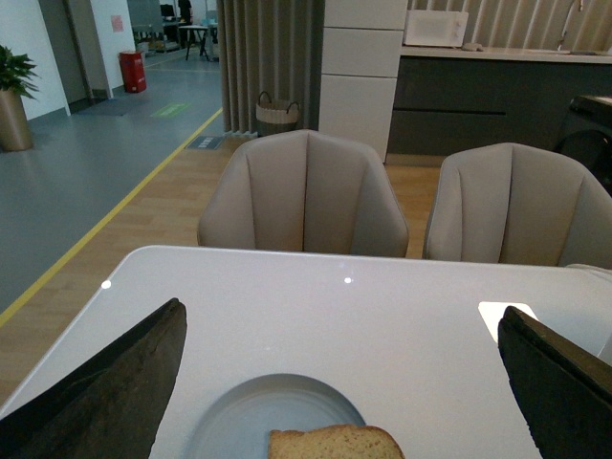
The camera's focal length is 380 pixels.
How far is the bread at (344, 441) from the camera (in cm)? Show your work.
Real span ≈ 12.9 cm
Edges: (270, 441), (395, 441)
Span in pixels = 395 - 270 = 125 px
Depth = focal length × real span / span in pixels = 380 × 12.9 / 125 = 39.2 cm
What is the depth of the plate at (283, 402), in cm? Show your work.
Real span ≈ 17.3 cm
Edges: (190, 441), (337, 392)
Span in pixels = √((337 - 190)² + (441 - 392)²) = 155 px
Depth = focal length × real span / span in pixels = 380 × 17.3 / 155 = 42.4 cm
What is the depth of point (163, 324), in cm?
8.6
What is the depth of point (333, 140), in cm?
92.2
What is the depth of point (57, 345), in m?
0.544
